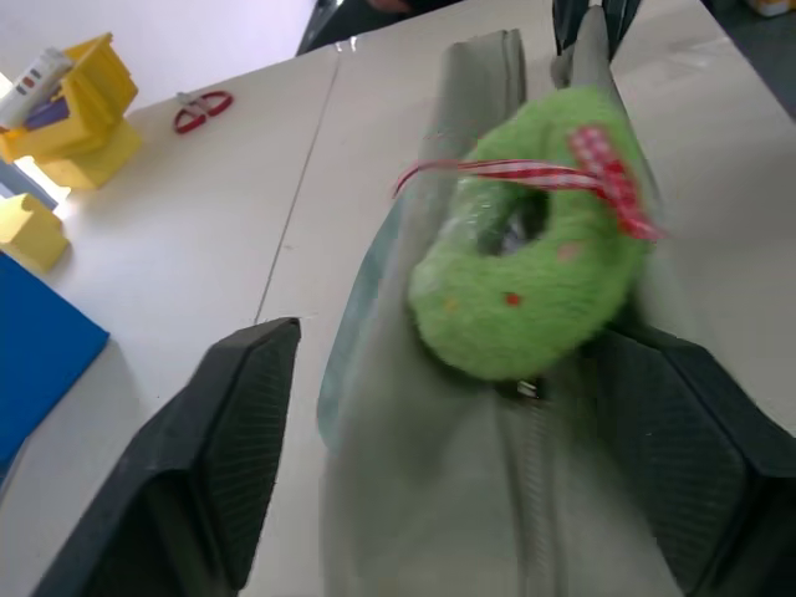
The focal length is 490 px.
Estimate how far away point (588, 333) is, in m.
0.09
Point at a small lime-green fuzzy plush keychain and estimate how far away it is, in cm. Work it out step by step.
Pixel: (499, 316)
Edges: (482, 377), (599, 92)
Size in pixels = √((599 − 482)² + (377 − 92)²) = 308 px
Real size ≈ 5.4 cm
Depth = focal length × real size / size in pixels = 490 × 5.4 / 308 = 8.6 cm
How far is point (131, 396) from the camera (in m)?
0.37
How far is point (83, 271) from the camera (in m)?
0.52
